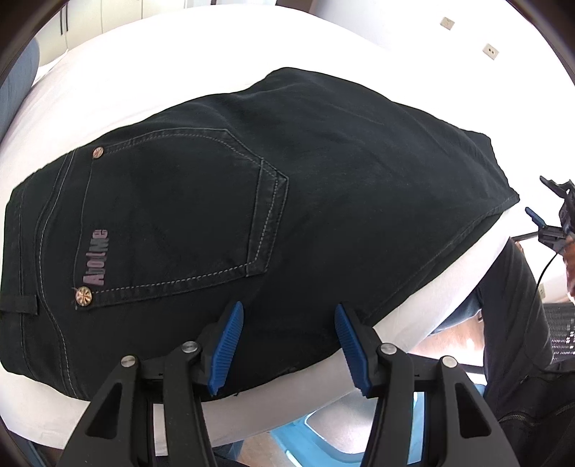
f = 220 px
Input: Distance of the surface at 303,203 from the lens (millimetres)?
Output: 130 millimetres
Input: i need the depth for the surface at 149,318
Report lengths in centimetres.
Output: 9.9 centimetres
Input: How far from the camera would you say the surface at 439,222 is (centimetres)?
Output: 14.1 centimetres
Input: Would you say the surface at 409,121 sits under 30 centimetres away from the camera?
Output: Yes
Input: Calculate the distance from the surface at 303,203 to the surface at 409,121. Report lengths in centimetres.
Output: 15.7 centimetres
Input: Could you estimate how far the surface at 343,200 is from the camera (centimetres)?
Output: 13.4 centimetres
